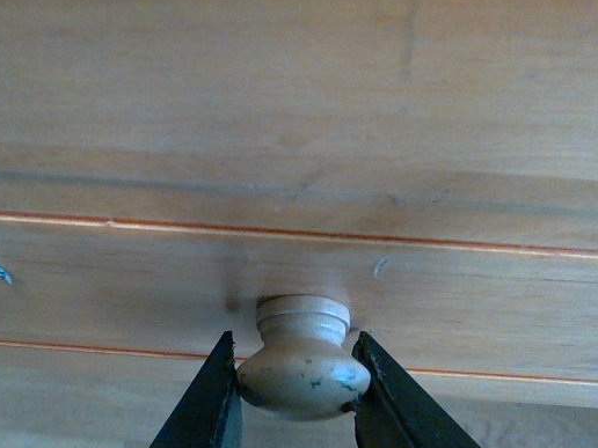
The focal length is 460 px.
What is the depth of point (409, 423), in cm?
7.0
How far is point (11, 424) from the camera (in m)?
0.399
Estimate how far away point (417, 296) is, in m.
0.083
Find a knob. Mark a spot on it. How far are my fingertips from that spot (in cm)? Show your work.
Where the fingertips would meet: pixel (284, 344), depth ≈ 10.0 cm
Knob: pixel (301, 369), depth ≈ 7.8 cm
Ahead = object depth - fingertip depth = 7.8 - 10.0 = -2.2 cm
Right of the fingertips ≈ 0.1 cm
Down from the fingertips ≈ -0.1 cm
Straight-line distance = √(ahead² + right² + down²) = √((-2.2)² + 0.1² + (-0.1)²) = 2.2 cm
